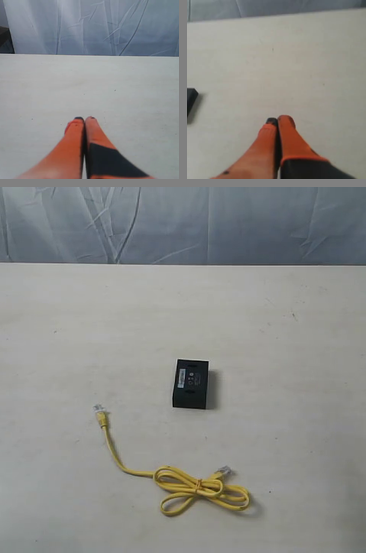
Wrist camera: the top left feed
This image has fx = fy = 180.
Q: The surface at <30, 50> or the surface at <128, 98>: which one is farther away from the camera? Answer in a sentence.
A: Out of the surface at <30, 50> and the surface at <128, 98>, the one further from the camera is the surface at <30, 50>.
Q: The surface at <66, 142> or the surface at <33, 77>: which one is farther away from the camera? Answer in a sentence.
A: Out of the surface at <66, 142> and the surface at <33, 77>, the one further from the camera is the surface at <33, 77>.
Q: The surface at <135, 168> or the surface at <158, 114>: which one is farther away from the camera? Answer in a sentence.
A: Out of the surface at <135, 168> and the surface at <158, 114>, the one further from the camera is the surface at <158, 114>.
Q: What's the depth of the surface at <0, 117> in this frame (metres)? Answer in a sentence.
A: The range from the camera to the surface at <0, 117> is 0.400 m.
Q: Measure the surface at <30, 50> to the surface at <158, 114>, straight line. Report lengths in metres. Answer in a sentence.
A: The surface at <30, 50> and the surface at <158, 114> sit about 0.616 m from each other.
